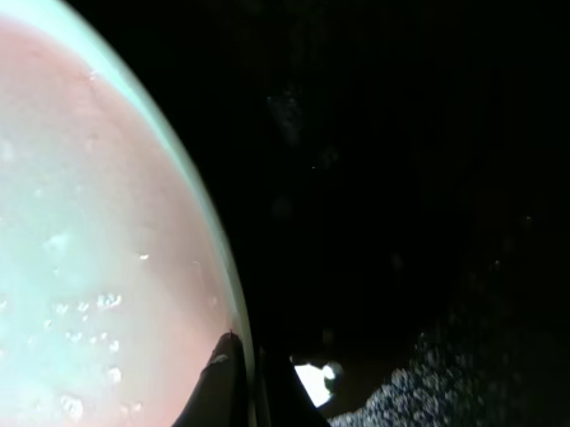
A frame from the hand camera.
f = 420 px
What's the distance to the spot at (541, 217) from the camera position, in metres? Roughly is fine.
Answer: It's 0.09 metres away.
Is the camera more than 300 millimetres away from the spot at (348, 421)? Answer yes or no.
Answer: No.
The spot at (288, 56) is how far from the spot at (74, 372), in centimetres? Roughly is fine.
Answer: About 10 centimetres apart.
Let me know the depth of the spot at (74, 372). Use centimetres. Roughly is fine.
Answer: Looks like 11 centimetres.
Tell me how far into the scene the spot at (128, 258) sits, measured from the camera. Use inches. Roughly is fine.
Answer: About 4 inches from the camera.
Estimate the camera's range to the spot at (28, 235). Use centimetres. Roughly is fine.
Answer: Maybe 10 centimetres.
